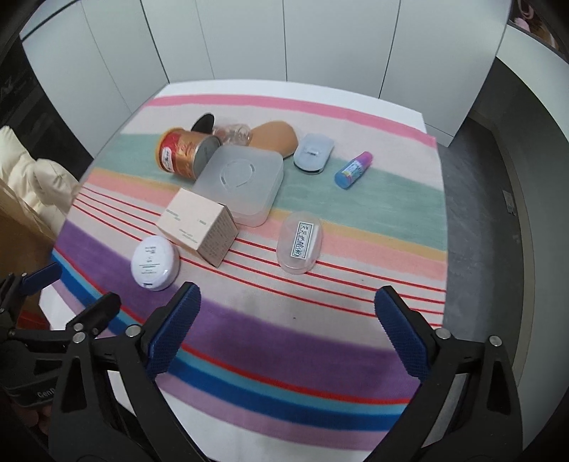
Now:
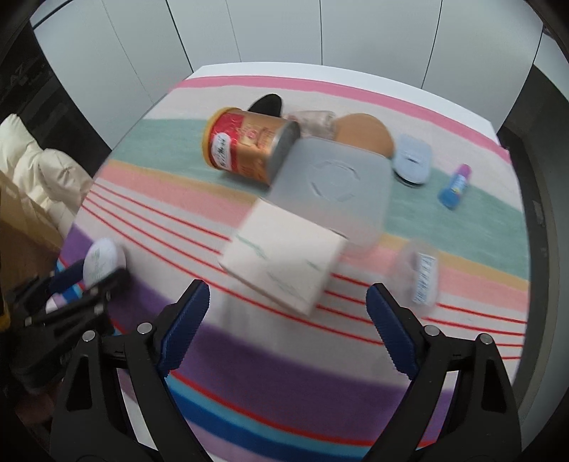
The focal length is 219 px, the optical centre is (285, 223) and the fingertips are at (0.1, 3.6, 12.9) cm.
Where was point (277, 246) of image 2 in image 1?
[185, 212]
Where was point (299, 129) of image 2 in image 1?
[221, 140]
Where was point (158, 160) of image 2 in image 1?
[129, 167]
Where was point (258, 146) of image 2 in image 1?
[186, 155]
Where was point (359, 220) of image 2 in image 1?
[249, 199]
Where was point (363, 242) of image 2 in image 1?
[250, 213]
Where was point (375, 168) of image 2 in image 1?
[269, 163]
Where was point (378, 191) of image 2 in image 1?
[268, 178]
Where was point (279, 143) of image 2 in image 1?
[199, 151]
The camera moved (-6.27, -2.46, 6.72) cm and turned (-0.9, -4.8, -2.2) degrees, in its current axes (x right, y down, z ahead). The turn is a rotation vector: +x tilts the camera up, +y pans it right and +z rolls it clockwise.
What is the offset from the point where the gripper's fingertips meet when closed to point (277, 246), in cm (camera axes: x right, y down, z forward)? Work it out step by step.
Same point in image 1: (185, 212)
Lens distortion: too large to triangulate
Depth by eye ≈ 10.4 cm
Right of the camera = (x − centre x) × depth ÷ focal length = (277 − 285) × 10.4 ÷ 219 = -0.4 cm
Down from the camera = (y − centre y) × depth ÷ focal length = (246 − 223) × 10.4 ÷ 219 = 1.1 cm
From the fingertips = (right, down, depth) − fingertips = (-0.4, 1.1, 10.4) − (0.1, 3.6, 12.9) = (-0.5, -2.5, -2.5) cm
Between the fingers? no
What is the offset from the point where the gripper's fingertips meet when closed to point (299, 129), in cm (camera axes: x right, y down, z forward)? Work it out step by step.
Same point in image 1: (221, 140)
Lens distortion: too large to triangulate
Depth by eye ≈ 16.2 cm
Right of the camera ≈ 1.2 cm
Down from the camera ≈ -7.4 cm
From the fingertips = (right, down, depth) − fingertips = (1.2, -7.4, 16.2) − (0.1, 3.6, 12.9) = (1.1, -11.0, 3.3) cm
Between the fingers? no
